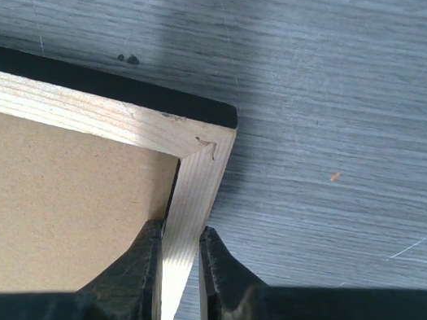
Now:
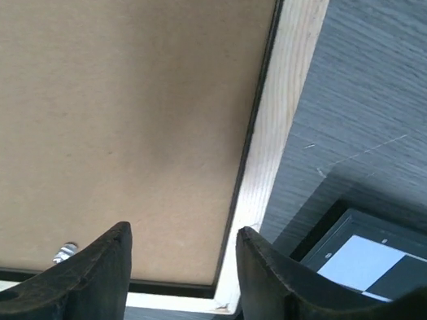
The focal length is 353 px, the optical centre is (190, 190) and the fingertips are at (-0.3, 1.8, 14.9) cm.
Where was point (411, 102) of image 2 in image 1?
[337, 259]
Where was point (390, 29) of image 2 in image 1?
[288, 214]
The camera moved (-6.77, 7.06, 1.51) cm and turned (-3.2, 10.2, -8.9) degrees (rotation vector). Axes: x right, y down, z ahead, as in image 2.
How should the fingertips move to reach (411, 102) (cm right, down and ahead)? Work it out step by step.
Match in image 1: (337, 259)
Lens distortion: small
With the camera's turn undone = (337, 259) rotated by (3.2, -10.2, 8.9) degrees = (257, 252)
Parallax in x = 257 − 411 = -154 px
Pixels from centre = 257 − 190 = 67 px
Depth = (focal length × move right − pixels from centre × move ahead) ÷ parallax = (353 × (-6.77) − 67 × 1.51) ÷ (-154) = (-2389.81 − 101.17) ÷ (-154) = -2490.98 ÷ (-154) = 16.2 cm
Right of the camera ≈ 10.3 cm
Down from the camera ≈ -4.1 cm
From the fingertips = (right, down, depth) − fingertips = (10.3, -4.1, 16.2) − (-0.3, 1.8, 14.9) = (10.6, -5.9, 1.3) cm
Between the fingers? no
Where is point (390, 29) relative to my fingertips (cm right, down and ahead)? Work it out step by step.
Match in image 1: (288, 214)
Lens distortion: small
With the camera's turn undone = (288, 214) rotated by (3.2, -10.2, 8.9) degrees = (220, 203)
Parallax in y = 203 − 29 = 174 px
Pixels from centre = 203 − 190 = 13 px
Depth = (focal length × move down − pixels from centre × move ahead) ÷ parallax = (353 × 7.06 − 13 × 1.51) ÷ 174 = (2492.18 − 19.63) ÷ 174 = 2472.55 ÷ 174 = 14.2 cm
Right of the camera ≈ 8.2 cm
Down from the camera ≈ -6.5 cm
From the fingertips = (right, down, depth) − fingertips = (8.2, -6.5, 14.2) − (-0.3, 1.8, 14.9) = (8.5, -8.3, -0.7) cm
Between the fingers? no
